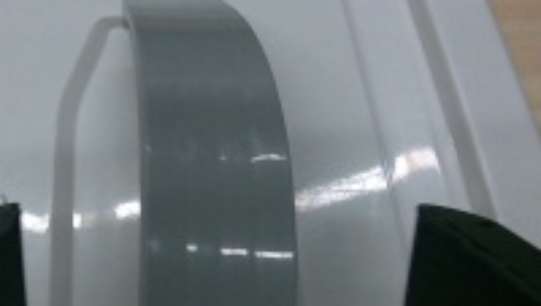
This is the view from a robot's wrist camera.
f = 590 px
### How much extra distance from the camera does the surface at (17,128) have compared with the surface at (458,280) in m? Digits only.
0.057

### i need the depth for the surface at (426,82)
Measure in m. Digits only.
0.164

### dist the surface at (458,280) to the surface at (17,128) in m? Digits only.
0.110

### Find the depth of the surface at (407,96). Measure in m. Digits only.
0.162

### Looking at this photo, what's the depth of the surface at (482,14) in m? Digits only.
0.169

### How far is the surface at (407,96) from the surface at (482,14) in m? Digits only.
0.030

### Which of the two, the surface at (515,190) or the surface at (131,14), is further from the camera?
surface at (515,190)

